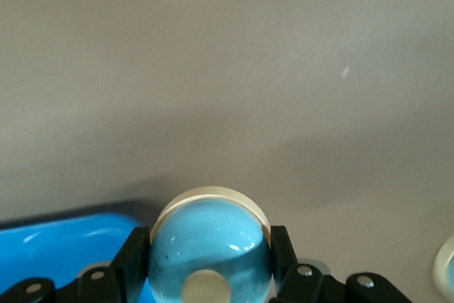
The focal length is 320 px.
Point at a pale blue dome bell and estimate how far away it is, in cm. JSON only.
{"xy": [208, 271], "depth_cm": 12.4}
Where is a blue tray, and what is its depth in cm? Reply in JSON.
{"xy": [53, 250], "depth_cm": 27.4}
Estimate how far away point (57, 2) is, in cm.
26.1
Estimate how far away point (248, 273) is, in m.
0.129
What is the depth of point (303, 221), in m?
0.277
